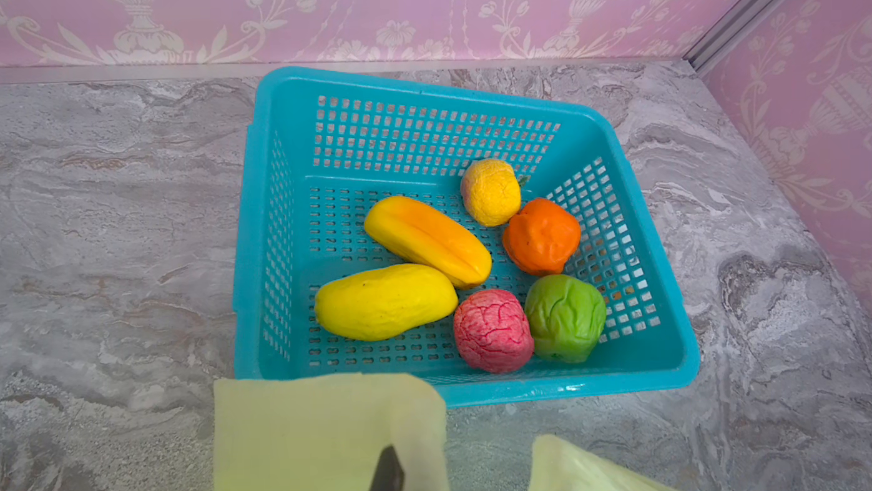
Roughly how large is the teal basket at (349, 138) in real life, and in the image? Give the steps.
Actual size ≈ 35.7 cm
Opposite edges: (239, 219), (673, 275)
Size in pixels = √((673 - 239)² + (275 - 219)²) = 438 px
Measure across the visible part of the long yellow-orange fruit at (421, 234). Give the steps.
Actual size ≈ 12.4 cm
Opposite edges: (372, 207), (489, 272)
Size in pixels = √((489 - 372)² + (272 - 207)²) = 134 px
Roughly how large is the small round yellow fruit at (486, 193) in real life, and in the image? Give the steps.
Actual size ≈ 5.7 cm
Opposite edges: (462, 199), (519, 185)
Size in pixels = √((519 - 462)² + (199 - 185)²) = 59 px
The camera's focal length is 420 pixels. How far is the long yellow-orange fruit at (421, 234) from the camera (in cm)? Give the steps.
Depth = focal length × actual size / size in pixels = 420 × 12.4 / 134 = 38.9 cm
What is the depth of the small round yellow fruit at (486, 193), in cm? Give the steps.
Depth = focal length × actual size / size in pixels = 420 × 5.7 / 59 = 40.6 cm
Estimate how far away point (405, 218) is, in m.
0.394
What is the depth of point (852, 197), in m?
0.621
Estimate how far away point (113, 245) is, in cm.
36.0
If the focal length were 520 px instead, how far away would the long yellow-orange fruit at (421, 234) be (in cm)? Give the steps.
Depth = focal length × actual size / size in pixels = 520 × 12.4 / 134 = 48.1 cm
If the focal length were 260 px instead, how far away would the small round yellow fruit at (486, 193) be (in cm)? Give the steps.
Depth = focal length × actual size / size in pixels = 260 × 5.7 / 59 = 25.1 cm
